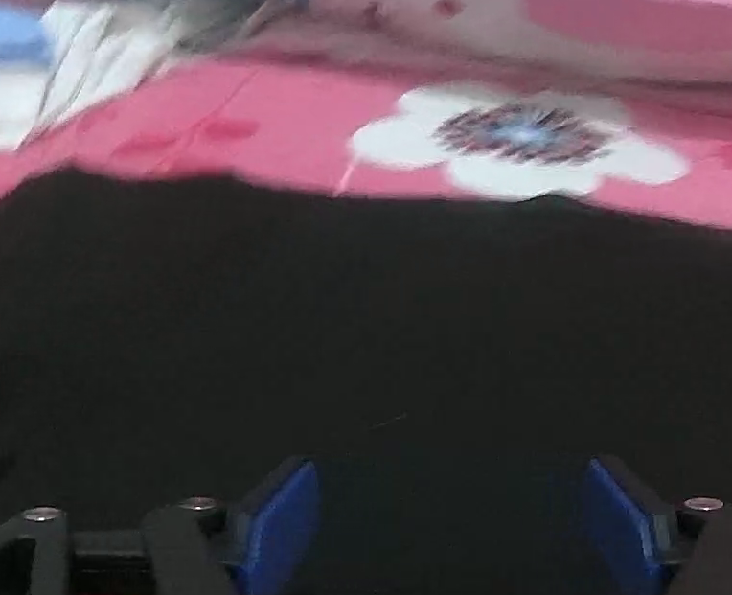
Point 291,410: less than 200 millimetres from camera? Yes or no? no
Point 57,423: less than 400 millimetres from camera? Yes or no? yes
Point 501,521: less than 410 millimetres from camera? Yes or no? yes
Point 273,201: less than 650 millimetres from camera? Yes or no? yes
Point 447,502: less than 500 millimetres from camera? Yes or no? yes
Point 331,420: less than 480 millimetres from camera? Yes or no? yes
